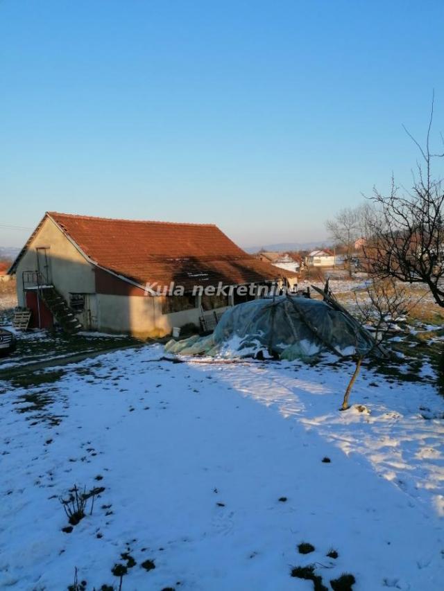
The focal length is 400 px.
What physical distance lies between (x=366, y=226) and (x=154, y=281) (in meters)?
12.8

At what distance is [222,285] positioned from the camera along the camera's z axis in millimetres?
24406

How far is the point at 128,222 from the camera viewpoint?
27703 millimetres

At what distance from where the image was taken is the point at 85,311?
2264 centimetres

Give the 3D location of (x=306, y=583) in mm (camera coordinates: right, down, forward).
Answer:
(863, 2924, 4098)

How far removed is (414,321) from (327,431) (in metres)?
17.3

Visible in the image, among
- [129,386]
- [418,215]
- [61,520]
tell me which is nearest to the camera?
[61,520]

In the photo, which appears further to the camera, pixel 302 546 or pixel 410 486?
pixel 410 486

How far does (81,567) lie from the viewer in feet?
14.4

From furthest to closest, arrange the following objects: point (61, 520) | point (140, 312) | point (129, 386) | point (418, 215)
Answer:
point (140, 312) > point (129, 386) > point (418, 215) > point (61, 520)

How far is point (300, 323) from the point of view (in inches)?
603

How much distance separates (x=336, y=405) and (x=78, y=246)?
698 inches

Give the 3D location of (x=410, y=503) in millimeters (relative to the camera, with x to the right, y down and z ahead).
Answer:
(2499, 2761, 5352)

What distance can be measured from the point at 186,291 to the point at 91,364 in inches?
332

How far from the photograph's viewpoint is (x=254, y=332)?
1553 cm

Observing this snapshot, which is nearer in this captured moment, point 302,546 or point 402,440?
point 302,546

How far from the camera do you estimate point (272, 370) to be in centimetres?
1283

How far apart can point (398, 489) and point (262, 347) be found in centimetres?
938

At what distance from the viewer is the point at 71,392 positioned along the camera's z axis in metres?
10.9

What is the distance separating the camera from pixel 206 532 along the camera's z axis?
4.92 meters

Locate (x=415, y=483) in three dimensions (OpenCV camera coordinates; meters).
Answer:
(2.77, 2.70, 5.78)

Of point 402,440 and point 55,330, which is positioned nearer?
point 402,440

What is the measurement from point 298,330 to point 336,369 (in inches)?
105
